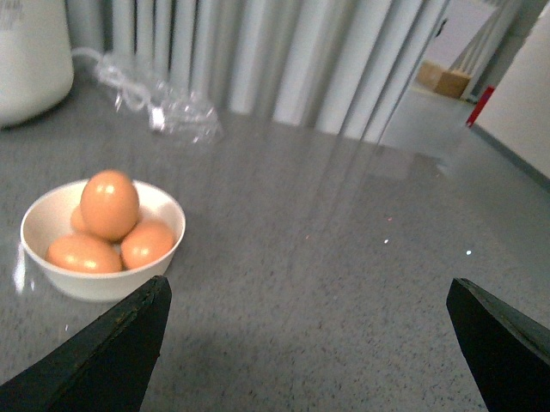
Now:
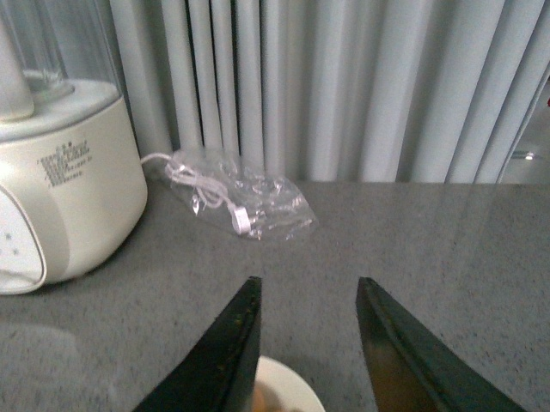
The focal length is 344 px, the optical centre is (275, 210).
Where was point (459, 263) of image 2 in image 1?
[324, 181]
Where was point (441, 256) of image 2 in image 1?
[313, 175]
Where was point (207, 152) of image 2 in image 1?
[137, 58]
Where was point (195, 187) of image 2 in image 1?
[121, 87]
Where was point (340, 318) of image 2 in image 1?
[220, 194]
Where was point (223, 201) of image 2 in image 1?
[145, 105]
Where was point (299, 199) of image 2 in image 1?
[210, 111]
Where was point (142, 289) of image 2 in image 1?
[56, 149]
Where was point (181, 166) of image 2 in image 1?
[110, 68]
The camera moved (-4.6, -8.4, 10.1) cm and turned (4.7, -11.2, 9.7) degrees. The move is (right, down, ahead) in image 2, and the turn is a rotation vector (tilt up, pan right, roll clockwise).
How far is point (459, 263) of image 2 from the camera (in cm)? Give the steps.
Match in image 1: (324, 181)
Lens distortion: small
Without the rotation = (324, 181) rotated by (-4.7, 11.2, -9.7) degrees = (391, 195)
Shift in x = 391 − 459 = -68 px
Pixels from centre = 391 − 275 = 116 px
Depth = (focal length × move right − pixels from centre × move ahead) ÷ shift = (344 × (-4.6) − 116 × 10.1) ÷ (-68) = (-1582.4 − 1171.6) ÷ (-68) = -2754 ÷ (-68) = 40.5 cm
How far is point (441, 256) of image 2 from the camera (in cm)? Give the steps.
Match in image 1: (313, 175)
Lens distortion: small
Without the rotation = (313, 175) rotated by (-4.7, 11.2, -9.7) degrees = (378, 191)
Shift in y = 191 − 256 = -65 px
Pixels from centre = 191 − 210 = -19 px
Depth = (focal length × move down − pixels from centre × move ahead) ÷ shift = (344 × (-8.4) − (-19) × 10.1) ÷ (-65) = (-2889.6 − (-191.9)) ÷ (-65) = -2697.7 ÷ (-65) = 41.5 cm
